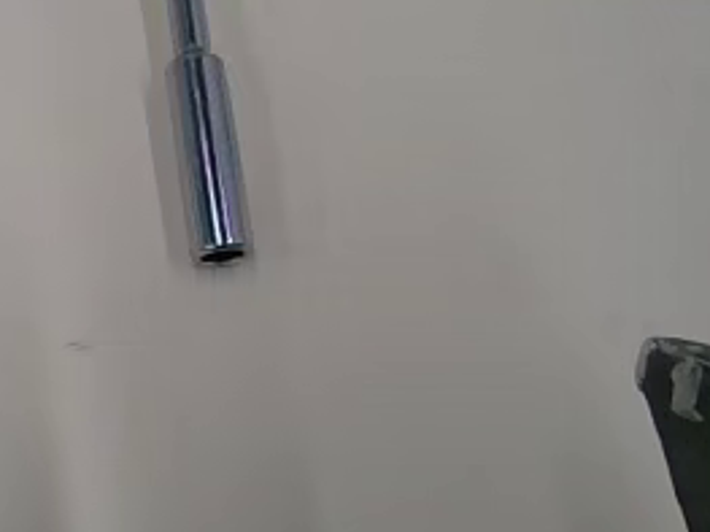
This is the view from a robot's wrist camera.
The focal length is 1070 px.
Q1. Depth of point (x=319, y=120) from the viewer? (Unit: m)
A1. about 0.178 m

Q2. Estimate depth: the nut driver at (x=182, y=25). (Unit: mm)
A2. about 175 mm

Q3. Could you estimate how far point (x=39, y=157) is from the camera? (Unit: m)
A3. about 0.167 m

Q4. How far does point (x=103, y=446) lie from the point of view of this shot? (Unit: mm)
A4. about 154 mm

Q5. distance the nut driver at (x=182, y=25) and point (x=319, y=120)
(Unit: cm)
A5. about 2.8 cm

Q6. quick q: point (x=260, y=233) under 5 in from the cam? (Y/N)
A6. N

